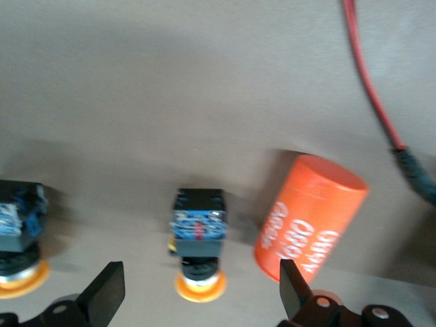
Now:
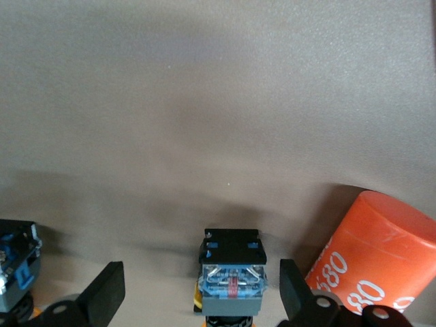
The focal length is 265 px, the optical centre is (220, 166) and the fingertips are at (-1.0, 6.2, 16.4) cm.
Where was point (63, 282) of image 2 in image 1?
[64, 236]
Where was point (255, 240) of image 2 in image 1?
[218, 196]
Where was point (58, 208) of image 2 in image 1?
[60, 171]
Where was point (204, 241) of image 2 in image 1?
[177, 196]
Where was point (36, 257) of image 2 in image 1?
[43, 213]
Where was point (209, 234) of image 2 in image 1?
[182, 192]
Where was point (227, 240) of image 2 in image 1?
[195, 195]
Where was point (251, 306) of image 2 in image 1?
[215, 247]
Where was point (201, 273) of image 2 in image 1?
[173, 220]
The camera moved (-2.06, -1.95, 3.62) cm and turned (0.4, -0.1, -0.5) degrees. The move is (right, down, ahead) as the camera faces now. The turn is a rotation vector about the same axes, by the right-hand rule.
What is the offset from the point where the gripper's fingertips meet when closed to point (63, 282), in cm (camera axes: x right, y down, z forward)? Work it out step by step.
Same point in image 1: (64, 236)
Lens distortion: small
Corrected for the turn = (64, 236) rotated by (-0.4, 0.1, 0.5) degrees = (64, 237)
Shift in y = 237 - 282 = -45 px
Pixels from centre = 237 - 166 = 71 px
Depth = (focal length * move down - pixels from centre * move ahead) / shift = (265 * (-1.95) - 71 * 3.62) / (-45) = (-516.75 - 257.02) / (-45) = -773.77 / (-45) = 17.2 cm
Right of the camera = (x - centre x) * depth / focal length = (63 - 220) * 17.2 / 265 = -10.2 cm
Down from the camera = (y - centre y) * depth / focal length = (282 - 166) * 17.2 / 265 = 7.5 cm
Offset = (right, down, depth) - fingertips = (-10.2, 7.5, 17.2) - (-1.0, 6.2, 16.4) = (-9.2, 1.3, 0.8) cm
Would closing now pinch that exact spot? no
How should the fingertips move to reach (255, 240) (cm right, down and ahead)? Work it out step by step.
Same point in image 1: (218, 196)
Lens distortion: small
Corrected for the turn = (218, 196) rotated by (-0.4, 0.1, 0.5) degrees = (218, 198)
Shift in y = 198 - 240 = -42 px
Pixels from centre = 198 - 166 = 32 px
Depth = (focal length * move down - pixels from centre * move ahead) / shift = (265 * (-1.95) - 32 * 3.62) / (-42) = (-516.75 - 115.84) / (-42) = -632.59 / (-42) = 15.1 cm
Right of the camera = (x - centre x) * depth / focal length = (255 - 220) * 15.1 / 265 = 2.0 cm
Down from the camera = (y - centre y) * depth / focal length = (240 - 166) * 15.1 / 265 = 4.2 cm
Offset = (right, down, depth) - fingertips = (2.0, 4.2, 15.1) - (-1.0, 6.2, 16.4) = (3.0, -2.0, -1.3) cm
Would closing now pinch that exact spot? no
